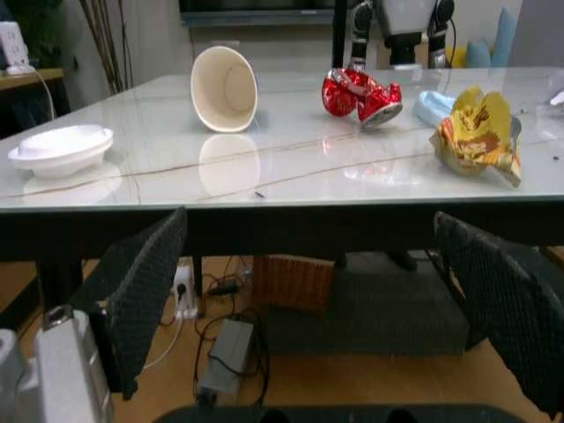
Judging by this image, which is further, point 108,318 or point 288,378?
point 288,378

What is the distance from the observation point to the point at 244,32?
231.1cm

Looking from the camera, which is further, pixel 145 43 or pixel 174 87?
pixel 145 43

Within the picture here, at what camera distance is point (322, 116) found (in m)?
0.441

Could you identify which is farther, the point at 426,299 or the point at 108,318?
the point at 426,299

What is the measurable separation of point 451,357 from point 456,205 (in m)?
1.065

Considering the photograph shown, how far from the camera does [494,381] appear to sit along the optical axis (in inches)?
39.11

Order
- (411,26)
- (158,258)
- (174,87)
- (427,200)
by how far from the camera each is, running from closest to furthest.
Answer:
1. (158,258)
2. (427,200)
3. (174,87)
4. (411,26)

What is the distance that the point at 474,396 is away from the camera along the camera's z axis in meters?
0.952

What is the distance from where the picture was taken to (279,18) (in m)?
2.187

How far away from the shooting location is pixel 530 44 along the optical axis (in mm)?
1529

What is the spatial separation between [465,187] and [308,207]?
13.8 cm

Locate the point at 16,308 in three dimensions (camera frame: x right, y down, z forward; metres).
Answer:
(-1.113, 0.315, 1.177)

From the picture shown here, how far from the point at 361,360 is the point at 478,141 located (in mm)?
931

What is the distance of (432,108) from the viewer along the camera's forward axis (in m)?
0.397

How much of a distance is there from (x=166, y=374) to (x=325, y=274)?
0.645 m

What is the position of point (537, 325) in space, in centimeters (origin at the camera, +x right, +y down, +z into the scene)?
(6.9, 2.3, 7.5)

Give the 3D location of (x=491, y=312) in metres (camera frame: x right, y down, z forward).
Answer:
(0.069, 0.025, 0.091)

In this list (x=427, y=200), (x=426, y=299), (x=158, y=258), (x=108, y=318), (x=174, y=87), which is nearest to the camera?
(x=108, y=318)

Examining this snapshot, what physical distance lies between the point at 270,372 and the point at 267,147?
86.1 cm

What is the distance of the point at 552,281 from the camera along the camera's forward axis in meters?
0.076

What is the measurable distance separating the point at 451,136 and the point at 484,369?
1085 millimetres

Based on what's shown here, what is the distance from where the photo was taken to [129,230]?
0.242 m
